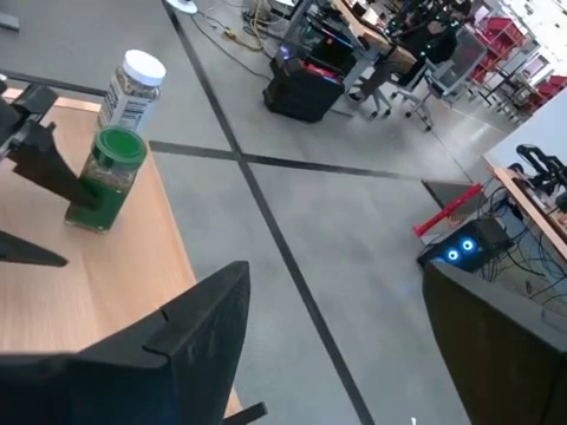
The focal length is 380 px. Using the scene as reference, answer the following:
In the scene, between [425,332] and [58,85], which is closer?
[58,85]

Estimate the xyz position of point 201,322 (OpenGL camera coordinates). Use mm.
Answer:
(-15, -20, -70)

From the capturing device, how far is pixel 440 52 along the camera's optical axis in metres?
3.393

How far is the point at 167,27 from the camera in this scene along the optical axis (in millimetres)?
2680

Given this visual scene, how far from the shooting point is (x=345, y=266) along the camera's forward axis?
7.024 ft

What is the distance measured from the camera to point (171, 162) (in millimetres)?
1883

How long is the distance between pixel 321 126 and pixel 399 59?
831 mm

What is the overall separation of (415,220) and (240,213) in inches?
63.29

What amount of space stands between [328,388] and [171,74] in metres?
1.951

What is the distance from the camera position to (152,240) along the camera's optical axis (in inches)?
16.95

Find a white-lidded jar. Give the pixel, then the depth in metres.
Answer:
[132,90], 0.437 metres

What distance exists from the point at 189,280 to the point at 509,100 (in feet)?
17.162

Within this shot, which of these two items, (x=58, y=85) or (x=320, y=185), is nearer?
(x=58, y=85)

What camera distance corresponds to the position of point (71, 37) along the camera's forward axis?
6.754 ft

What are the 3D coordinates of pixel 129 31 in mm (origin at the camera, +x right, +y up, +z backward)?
(-947, 1118, -2392)

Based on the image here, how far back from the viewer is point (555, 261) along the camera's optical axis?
96.82 inches

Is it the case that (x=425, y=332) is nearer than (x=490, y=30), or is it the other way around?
(x=425, y=332)

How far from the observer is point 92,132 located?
48.2 cm
